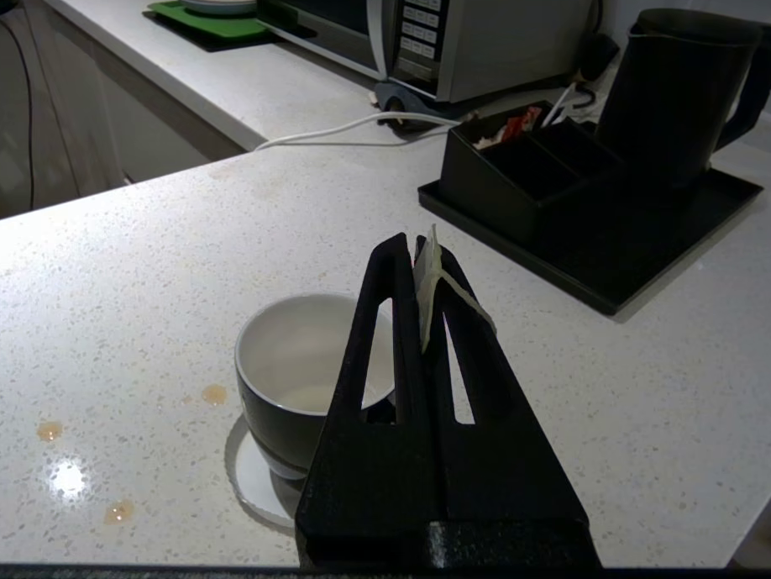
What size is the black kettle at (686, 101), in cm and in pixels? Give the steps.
Physical span: about 17.9 cm
Edge pixels: (659, 184), (716, 14)
Apparent span = sqrt((716 - 659)^2 + (184 - 14)^2) = 179 px
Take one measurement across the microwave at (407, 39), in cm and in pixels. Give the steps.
Physical span: about 49.8 cm
Edge pixels: (286, 39), (584, 39)
Apparent span = 584 - 286 = 298 px
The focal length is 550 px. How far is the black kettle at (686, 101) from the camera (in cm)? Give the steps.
Distance from the camera = focal length * physical span / apparent span = 550 * 17.9 / 179 = 55.0 cm
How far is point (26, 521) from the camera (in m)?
0.31
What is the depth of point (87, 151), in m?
1.65
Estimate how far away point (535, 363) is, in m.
0.43
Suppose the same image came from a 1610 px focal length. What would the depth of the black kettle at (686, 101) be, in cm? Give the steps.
Distance from the camera = focal length * physical span / apparent span = 1610 * 17.9 / 179 = 161.0 cm
